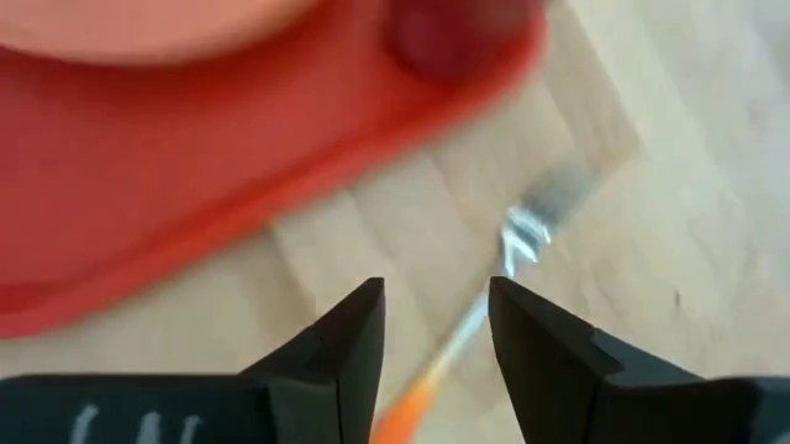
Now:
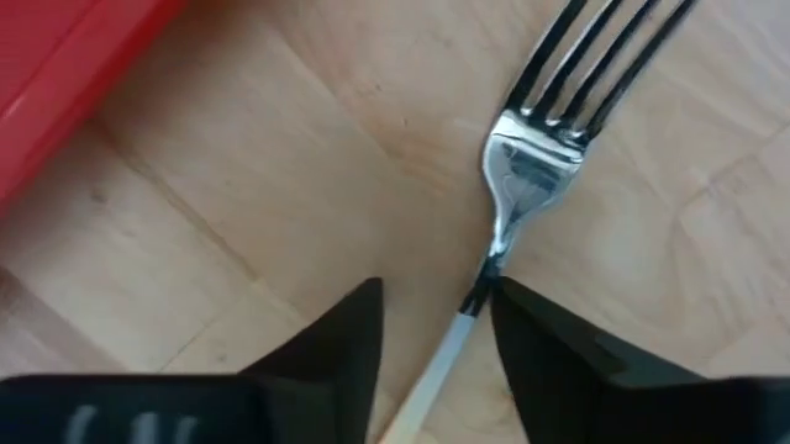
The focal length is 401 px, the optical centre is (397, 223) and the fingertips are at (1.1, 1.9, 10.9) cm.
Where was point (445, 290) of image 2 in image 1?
[469, 293]
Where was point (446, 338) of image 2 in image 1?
[457, 329]
